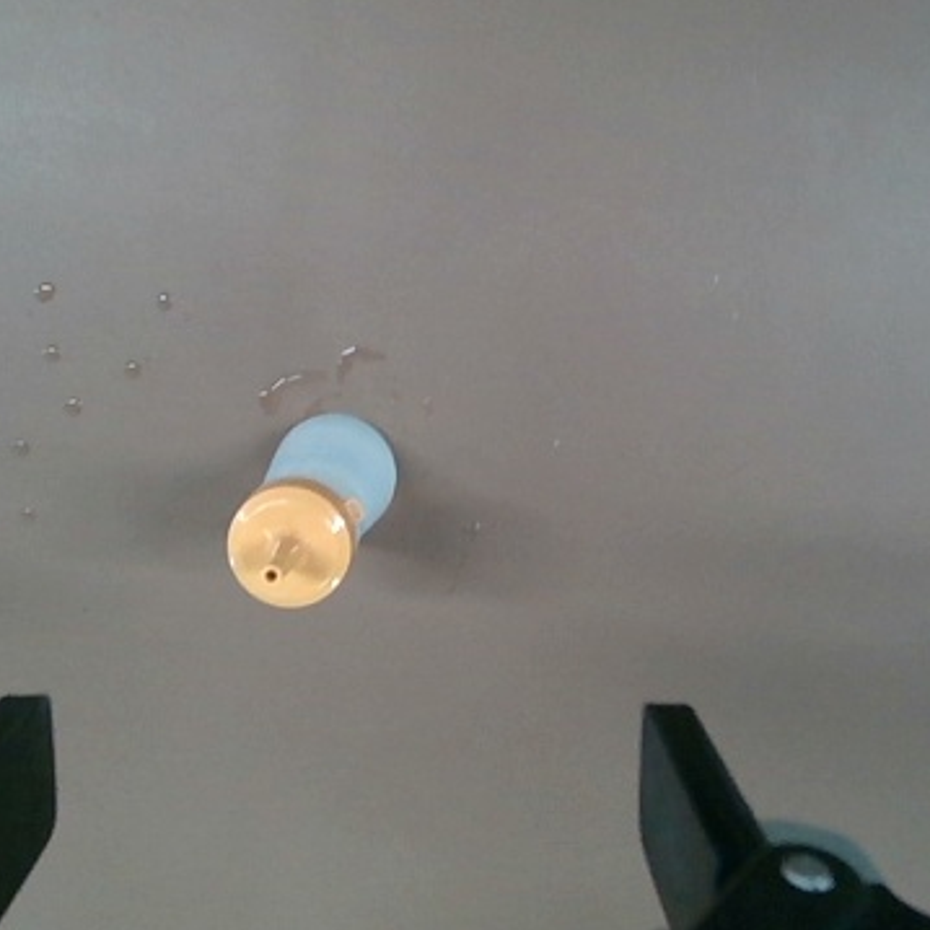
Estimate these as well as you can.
> Does the hand's line of travel pass the bottle at a distance of 1.2 inches or less? (yes/no)
No
> How far ahead along the tool axis is the bottle from the TCP? Report lengths in inches.
10.0
